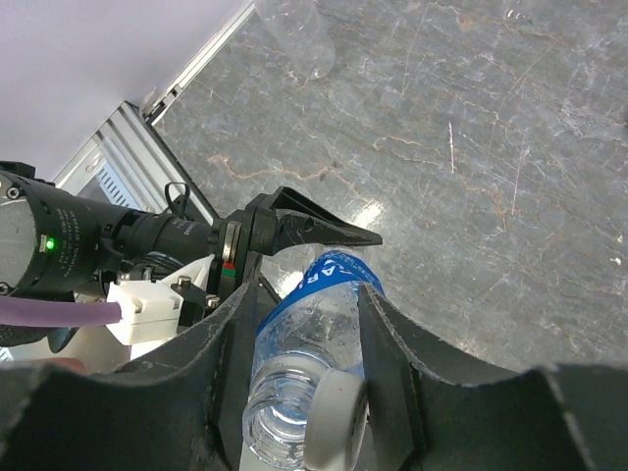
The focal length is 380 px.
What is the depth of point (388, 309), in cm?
11.0
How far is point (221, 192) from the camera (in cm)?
59.8
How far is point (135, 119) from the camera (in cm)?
66.0
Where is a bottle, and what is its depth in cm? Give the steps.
Pixel: (295, 24)
Opposite edges: (279, 42), (323, 23)
Apparent span = sqrt((323 - 279)^2 + (42 - 23)^2) = 48 px
Actual span: about 6.0 cm
Distance from the camera = focal length * actual span / apparent span = 380 * 6.0 / 48 = 47.5 cm
